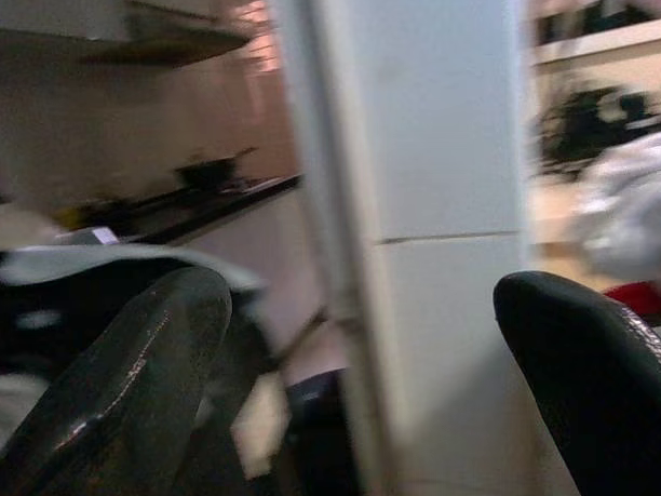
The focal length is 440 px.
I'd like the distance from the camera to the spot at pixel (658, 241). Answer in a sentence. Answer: Looking through the camera, the spot at pixel (658, 241) is about 29.0 cm away.
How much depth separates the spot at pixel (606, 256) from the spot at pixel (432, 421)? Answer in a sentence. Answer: Along the viewing axis, the spot at pixel (432, 421) lies beyond the spot at pixel (606, 256) by 13.3 cm.
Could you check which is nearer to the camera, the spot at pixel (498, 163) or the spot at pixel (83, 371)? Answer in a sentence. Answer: Comparing the spot at pixel (498, 163) with the spot at pixel (83, 371), the nearer to the camera is the spot at pixel (83, 371).
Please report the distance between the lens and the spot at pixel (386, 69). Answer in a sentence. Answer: The camera's distance to the spot at pixel (386, 69) comes out to 34.8 cm.
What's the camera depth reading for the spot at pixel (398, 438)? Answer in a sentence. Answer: The spot at pixel (398, 438) appears at a camera distance of 46.7 cm.
